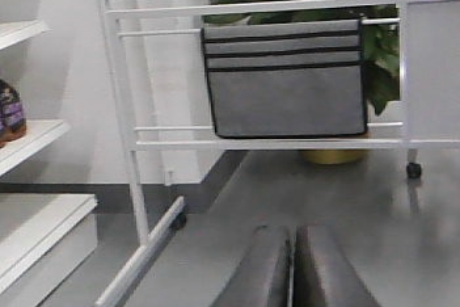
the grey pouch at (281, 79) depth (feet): 5.3
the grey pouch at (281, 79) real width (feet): 1.3
